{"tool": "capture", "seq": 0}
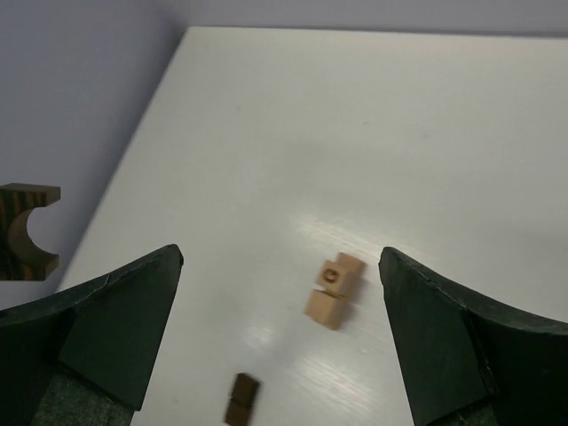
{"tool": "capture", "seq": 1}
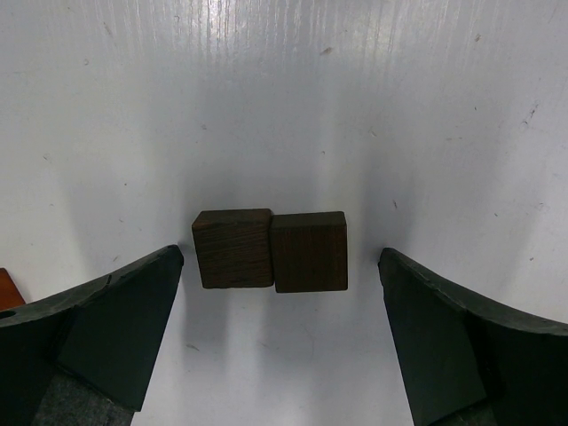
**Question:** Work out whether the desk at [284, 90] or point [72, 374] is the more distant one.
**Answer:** desk at [284, 90]

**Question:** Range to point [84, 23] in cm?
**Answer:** 12.0

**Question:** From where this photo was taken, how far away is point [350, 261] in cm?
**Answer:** 15.1

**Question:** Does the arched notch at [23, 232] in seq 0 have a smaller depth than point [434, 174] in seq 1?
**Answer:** no

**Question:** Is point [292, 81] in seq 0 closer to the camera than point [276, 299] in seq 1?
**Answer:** no

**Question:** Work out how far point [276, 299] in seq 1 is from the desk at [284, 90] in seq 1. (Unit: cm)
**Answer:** 9.1

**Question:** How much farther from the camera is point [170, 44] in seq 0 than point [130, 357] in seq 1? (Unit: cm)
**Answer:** 69.2

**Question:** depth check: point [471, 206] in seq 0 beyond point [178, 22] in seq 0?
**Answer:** no

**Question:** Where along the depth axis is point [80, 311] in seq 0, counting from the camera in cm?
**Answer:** 8.2

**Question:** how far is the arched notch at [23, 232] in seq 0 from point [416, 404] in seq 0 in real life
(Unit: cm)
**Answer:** 24.9

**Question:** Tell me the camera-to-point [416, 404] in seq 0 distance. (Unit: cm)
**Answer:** 10.6

